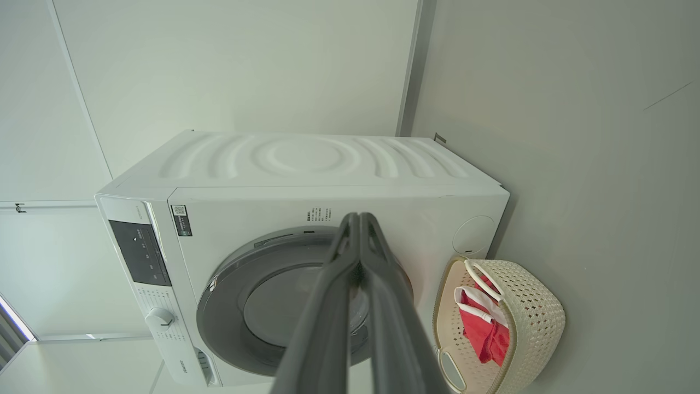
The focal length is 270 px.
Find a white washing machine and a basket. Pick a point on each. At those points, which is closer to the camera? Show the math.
White washing machine: pixel (225, 209), depth ≈ 50.7 cm
Basket: pixel (528, 304), depth ≈ 44.2 cm
Comparison: 44.2 < 50.7
Closer to the camera: basket
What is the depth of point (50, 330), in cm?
130.9
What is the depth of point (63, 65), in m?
0.841
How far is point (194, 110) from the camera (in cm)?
99.6
